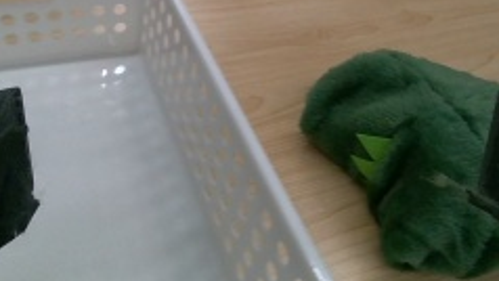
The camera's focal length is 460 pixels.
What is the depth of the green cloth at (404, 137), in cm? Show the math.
Real size ≈ 12.0 cm
Edge pixels: (395, 53), (420, 269)
Size in the image = √((420 - 395)² + (269 - 53)²) = 217 px
Depth = focal length × real size / size in the image = 460 × 12.0 / 217 = 25.4 cm
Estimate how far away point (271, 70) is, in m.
0.35
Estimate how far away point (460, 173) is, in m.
0.22
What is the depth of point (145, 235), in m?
0.24
